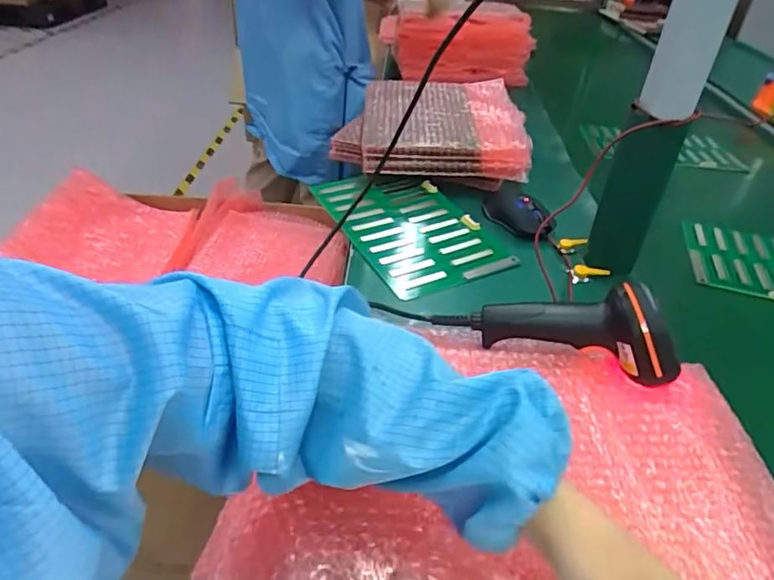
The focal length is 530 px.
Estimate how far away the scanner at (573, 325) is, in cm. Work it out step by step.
Edge pixels: (480, 316), (680, 363)
Actual size ≈ 19.2 cm
Apparent size = √((680 − 480)² + (363 − 316)²) = 205 px
Depth = focal length × actual size / apparent size = 530 × 19.2 / 205 = 49.6 cm
